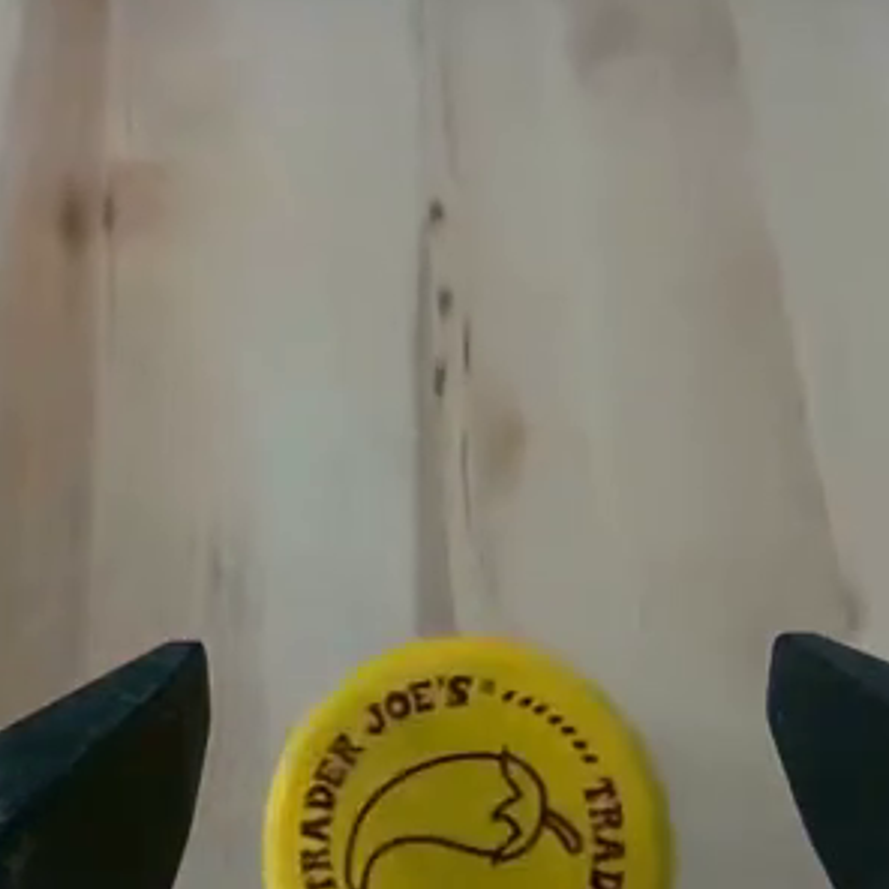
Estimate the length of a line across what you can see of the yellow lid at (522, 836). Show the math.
True size: about 4.8 cm
Edges: (265, 836), (668, 836)
Size in pixels = 668 - 265 = 403 px
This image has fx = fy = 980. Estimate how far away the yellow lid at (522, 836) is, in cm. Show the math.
Depth = focal length * true size / size in pixels = 980 * 4.8 / 403 = 11.7 cm
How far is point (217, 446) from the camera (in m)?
0.246
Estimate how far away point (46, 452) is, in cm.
24.8
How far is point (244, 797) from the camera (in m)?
0.221
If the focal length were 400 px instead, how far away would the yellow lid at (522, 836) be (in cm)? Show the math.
Depth = focal length * true size / size in pixels = 400 * 4.8 / 403 = 4.8 cm
